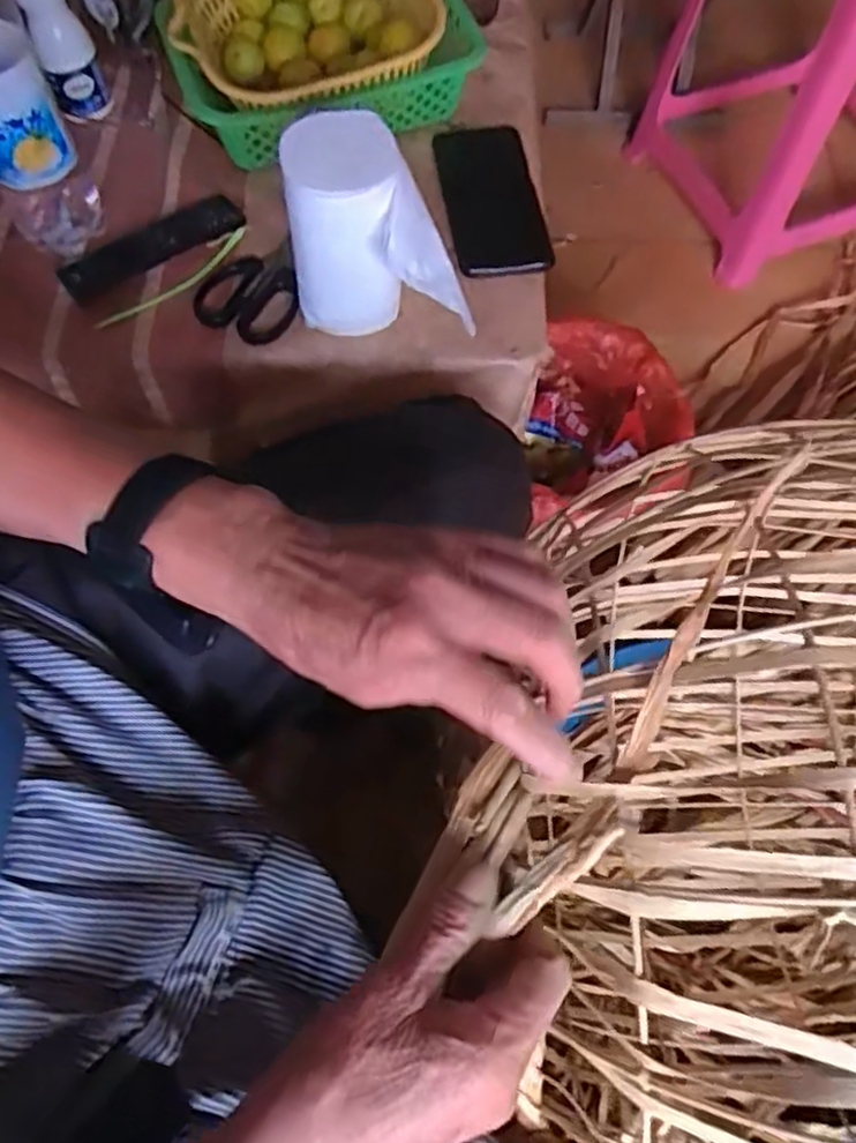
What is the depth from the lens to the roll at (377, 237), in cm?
53.2
